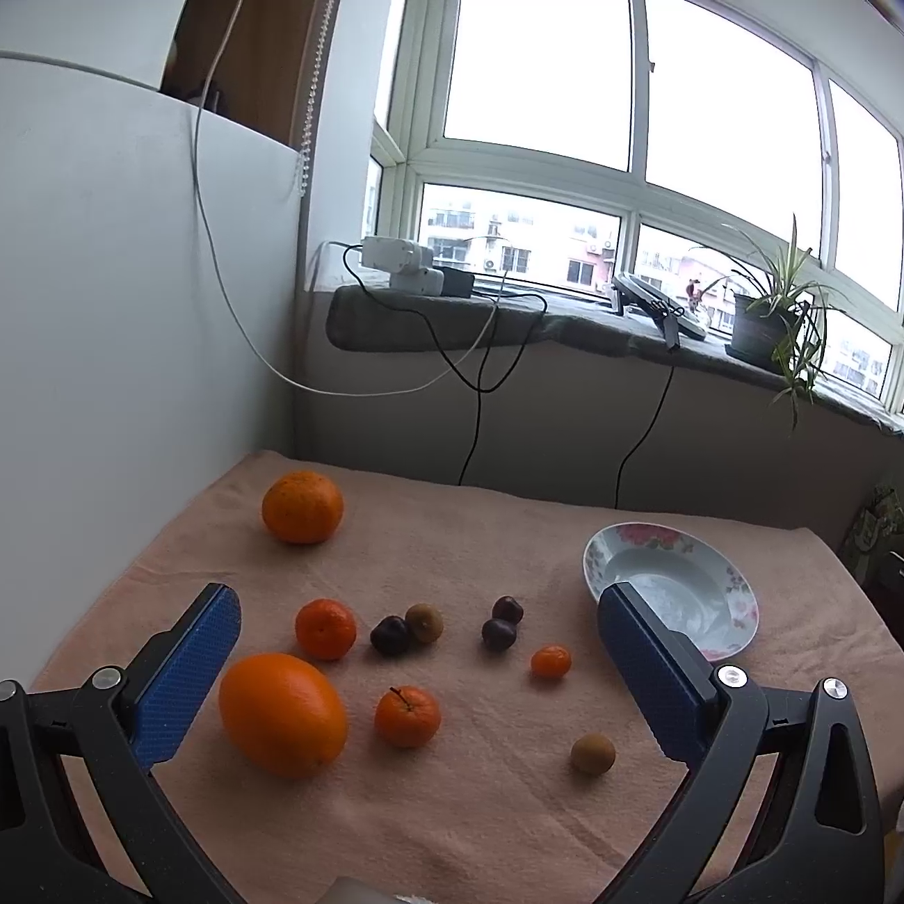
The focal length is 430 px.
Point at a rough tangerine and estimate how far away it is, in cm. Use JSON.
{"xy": [303, 506], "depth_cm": 34.7}
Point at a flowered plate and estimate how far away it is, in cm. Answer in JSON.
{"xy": [734, 592], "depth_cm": 30.5}
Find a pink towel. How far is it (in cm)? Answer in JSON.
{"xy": [498, 821], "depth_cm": 16.4}
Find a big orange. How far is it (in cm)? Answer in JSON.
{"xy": [284, 713], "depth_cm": 16.8}
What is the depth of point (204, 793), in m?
0.155
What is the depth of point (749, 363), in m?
0.547
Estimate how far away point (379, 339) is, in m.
0.564
